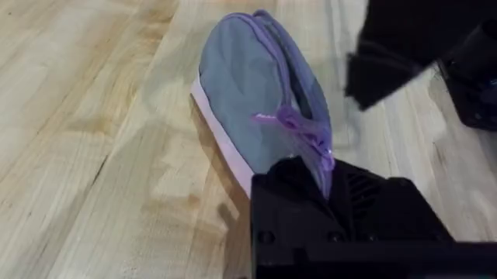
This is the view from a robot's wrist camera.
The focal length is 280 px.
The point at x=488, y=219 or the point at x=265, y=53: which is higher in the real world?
the point at x=265, y=53

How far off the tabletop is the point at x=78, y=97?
about 0.0 cm

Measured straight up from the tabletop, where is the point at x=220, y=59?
about 6.2 cm

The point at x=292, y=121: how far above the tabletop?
about 10.8 cm

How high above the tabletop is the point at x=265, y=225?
about 13.0 cm

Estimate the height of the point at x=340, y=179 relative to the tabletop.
about 11.4 cm

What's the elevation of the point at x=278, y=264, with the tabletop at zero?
about 14.7 cm

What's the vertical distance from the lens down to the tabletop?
about 23.2 cm

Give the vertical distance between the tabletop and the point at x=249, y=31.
about 9.1 cm

